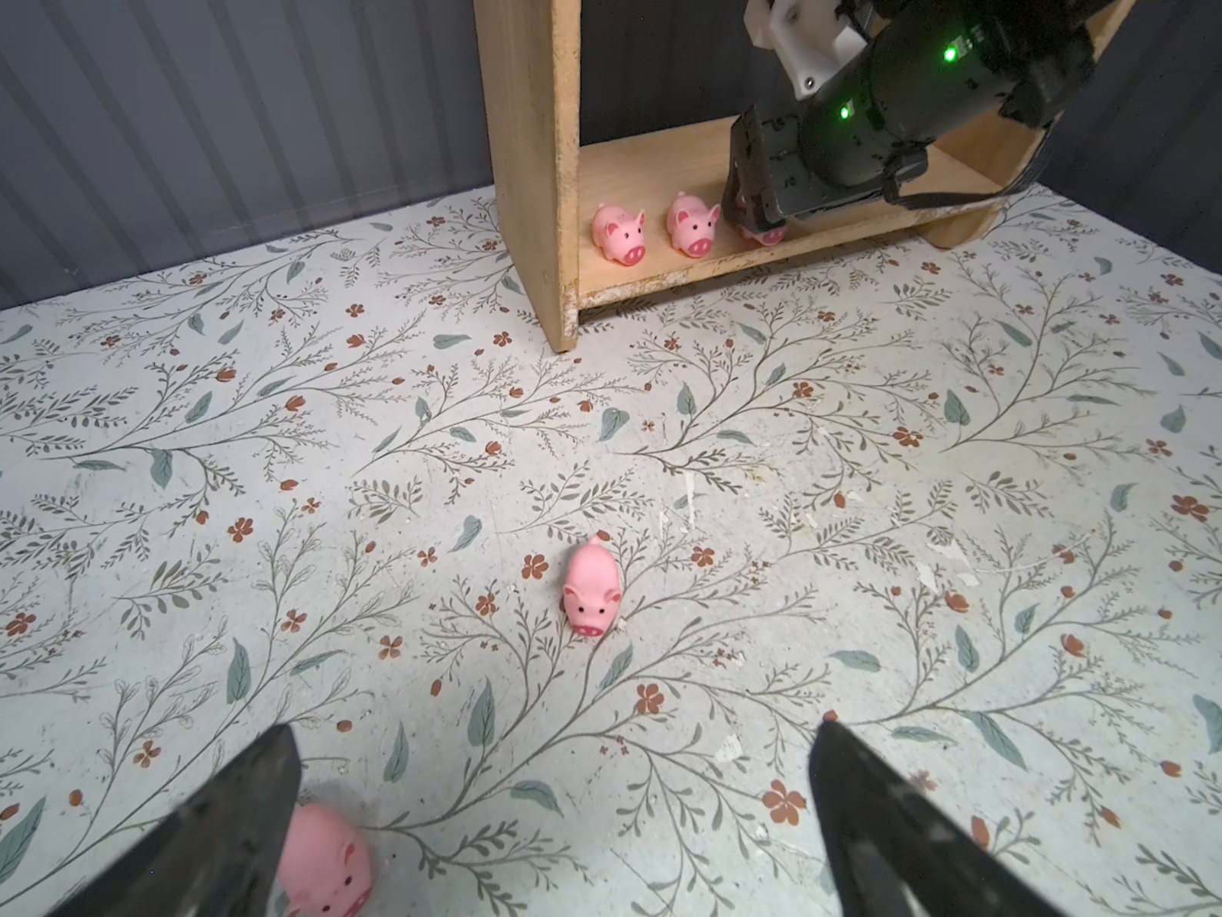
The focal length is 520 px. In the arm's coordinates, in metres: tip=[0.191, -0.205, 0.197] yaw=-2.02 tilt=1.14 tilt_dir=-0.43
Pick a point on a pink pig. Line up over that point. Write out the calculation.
Pink pig: at (589, 587)
Spot straight below the gripper: (564, 842)
Offset right in the picture ≈ 0.016 m
Offset up in the picture ≈ 0.107 m
Picture right, in the arm's axes = (cos(yaw), sin(yaw)) = (cos(-2.02), sin(-2.02)) = (-0.434, -0.901)
Picture up, in the arm's axes = (-sin(yaw), cos(yaw)) = (0.901, -0.434)
Move = offset right · picture right + offset up · picture up = 0.016 · (-0.434, -0.901) + 0.107 · (0.901, -0.434) = (0.089, -0.061) m
Goal = tip + move = (0.191, -0.205) + (0.089, -0.061) = (0.280, -0.266) m
Length of the move = √(0.089² + (-0.061)²) = 0.108 m
Lined up to begin with (within 0.02 m)? 0.108 ≥ 0.02, so no
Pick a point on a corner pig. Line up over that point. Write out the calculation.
Corner pig: at (692, 221)
Spot straight below the gripper: (564, 842)
Offset right in the picture ≈ 0.099 m
Offset up in the picture ≈ 0.333 m
Picture right, in the arm's axes = (cos(yaw), sin(yaw)) = (cos(-2.02), sin(-2.02)) = (-0.434, -0.901)
Picture up, in the arm's axes = (-sin(yaw), cos(yaw)) = (0.901, -0.434)
Move = offset right · picture right + offset up · picture up = 0.099 · (-0.434, -0.901) + 0.333 · (0.901, -0.434) = (0.257, -0.234) m
Goal = tip + move = (0.191, -0.205) + (0.257, -0.234) = (0.448, -0.439) m
Length of the move = √(0.257² + (-0.234)²) = 0.348 m
Lined up to begin with (within 0.02 m)? 0.348 ≥ 0.02, so no
